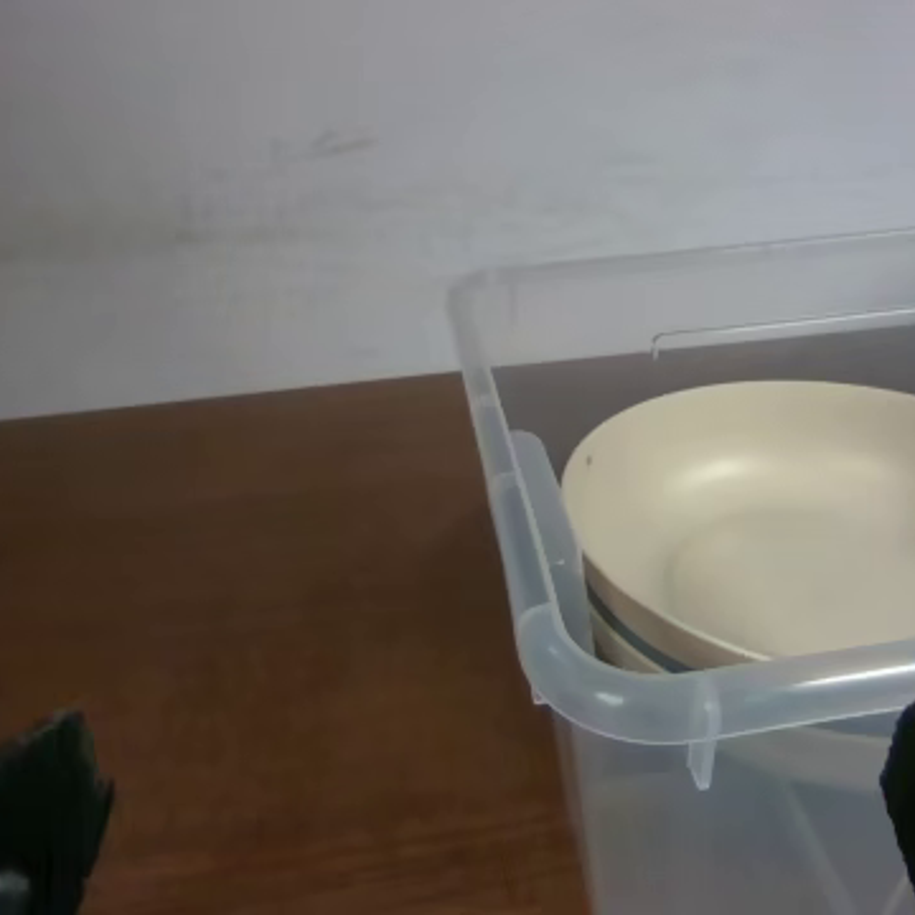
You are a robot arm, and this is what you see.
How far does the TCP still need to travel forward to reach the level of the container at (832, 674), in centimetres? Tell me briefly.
7.1 cm along the approach axis.
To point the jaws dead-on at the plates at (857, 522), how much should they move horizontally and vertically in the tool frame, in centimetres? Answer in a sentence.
It's 16.0 cm right and 11.7 cm down.
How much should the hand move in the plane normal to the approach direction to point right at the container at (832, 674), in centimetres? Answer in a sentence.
You'd move 7.3 cm right and 5.0 cm down.
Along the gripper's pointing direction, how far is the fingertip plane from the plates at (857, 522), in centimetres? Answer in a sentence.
I'd say 25.1 cm.
